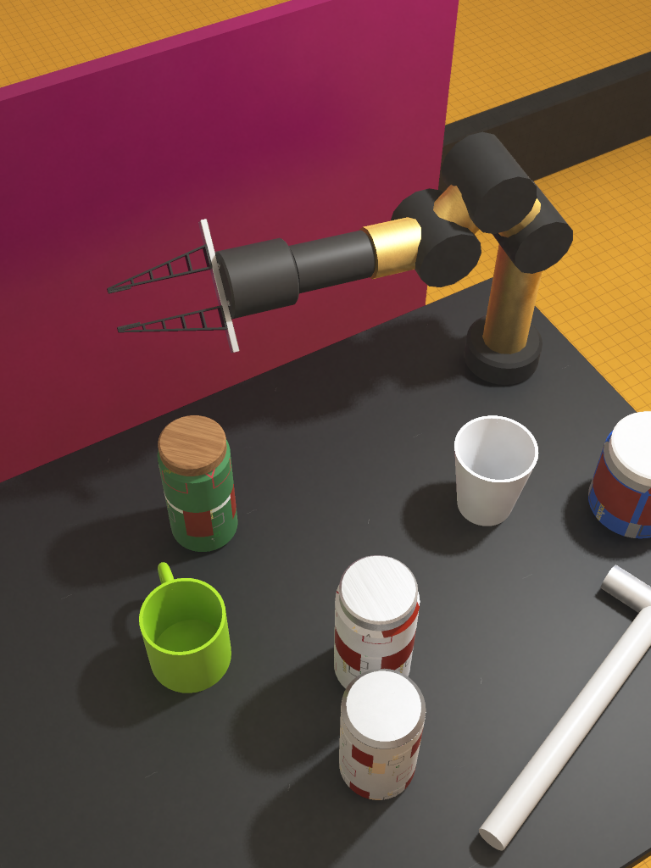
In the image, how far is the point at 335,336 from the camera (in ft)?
4.933

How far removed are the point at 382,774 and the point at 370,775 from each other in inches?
0.44

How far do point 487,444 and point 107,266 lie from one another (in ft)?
1.533

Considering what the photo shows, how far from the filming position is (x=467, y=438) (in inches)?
41.56

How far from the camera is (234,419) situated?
116.5 cm

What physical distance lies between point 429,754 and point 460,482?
0.848ft

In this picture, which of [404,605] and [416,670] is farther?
[416,670]

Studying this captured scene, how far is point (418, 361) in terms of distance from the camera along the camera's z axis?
47.94 inches

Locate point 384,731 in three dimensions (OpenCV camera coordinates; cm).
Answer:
(4.5, 22.7, 82.3)

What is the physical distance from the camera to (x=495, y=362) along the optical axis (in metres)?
1.172

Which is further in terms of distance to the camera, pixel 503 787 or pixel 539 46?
pixel 539 46

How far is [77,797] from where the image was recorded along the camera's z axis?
35.94 inches

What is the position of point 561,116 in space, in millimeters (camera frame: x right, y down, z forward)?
(538, -724, 2457)

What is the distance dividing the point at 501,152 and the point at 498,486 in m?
0.307

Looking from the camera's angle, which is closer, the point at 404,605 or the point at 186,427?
the point at 404,605

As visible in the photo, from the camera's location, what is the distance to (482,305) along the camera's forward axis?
1.272 m

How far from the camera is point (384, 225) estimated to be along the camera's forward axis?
3.268ft
